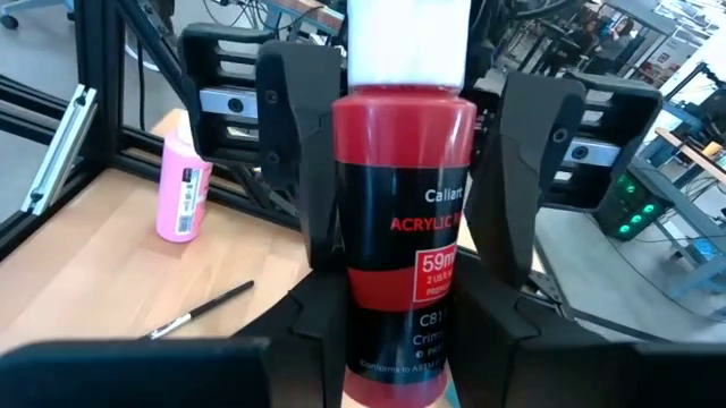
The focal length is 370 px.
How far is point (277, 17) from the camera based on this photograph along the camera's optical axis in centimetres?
153.4

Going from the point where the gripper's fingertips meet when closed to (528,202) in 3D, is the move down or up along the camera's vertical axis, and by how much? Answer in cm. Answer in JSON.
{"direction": "up", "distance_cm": 1.8}

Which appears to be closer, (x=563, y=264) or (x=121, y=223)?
(x=121, y=223)

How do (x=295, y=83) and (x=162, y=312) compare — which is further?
(x=162, y=312)

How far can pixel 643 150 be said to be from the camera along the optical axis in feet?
10.892

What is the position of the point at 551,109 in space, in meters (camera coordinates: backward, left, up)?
(-0.123, -0.064, 0.031)

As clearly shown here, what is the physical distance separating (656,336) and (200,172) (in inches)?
112.72

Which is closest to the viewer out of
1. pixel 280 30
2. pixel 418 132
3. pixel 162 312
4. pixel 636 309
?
pixel 418 132

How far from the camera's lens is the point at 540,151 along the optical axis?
118 mm

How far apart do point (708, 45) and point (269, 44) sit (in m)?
5.738

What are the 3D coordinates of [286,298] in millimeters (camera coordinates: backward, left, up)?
(-73, 15, -19)

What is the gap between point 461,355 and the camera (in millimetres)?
82

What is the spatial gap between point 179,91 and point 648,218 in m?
3.582

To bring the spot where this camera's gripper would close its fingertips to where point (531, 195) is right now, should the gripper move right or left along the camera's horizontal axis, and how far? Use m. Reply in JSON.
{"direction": "right", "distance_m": 0.038}

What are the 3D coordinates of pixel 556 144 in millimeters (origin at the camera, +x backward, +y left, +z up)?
(-130, -69, 20)

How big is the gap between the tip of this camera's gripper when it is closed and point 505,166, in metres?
0.043

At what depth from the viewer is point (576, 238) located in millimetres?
2851

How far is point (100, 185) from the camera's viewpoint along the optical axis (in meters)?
0.463

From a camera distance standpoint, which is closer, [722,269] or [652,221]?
[722,269]

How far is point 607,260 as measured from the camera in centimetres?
277.6

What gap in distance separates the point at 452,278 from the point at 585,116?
0.108m

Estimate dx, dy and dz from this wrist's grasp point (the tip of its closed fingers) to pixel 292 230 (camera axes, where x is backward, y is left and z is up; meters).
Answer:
(-0.427, 0.111, -0.025)

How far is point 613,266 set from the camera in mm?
2729

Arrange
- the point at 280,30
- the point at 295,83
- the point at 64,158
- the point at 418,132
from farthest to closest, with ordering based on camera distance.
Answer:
the point at 280,30, the point at 64,158, the point at 295,83, the point at 418,132

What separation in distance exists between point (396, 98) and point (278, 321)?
4.7cm

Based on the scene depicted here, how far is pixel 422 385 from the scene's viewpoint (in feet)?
0.283

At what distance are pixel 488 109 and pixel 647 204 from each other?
3.526 metres
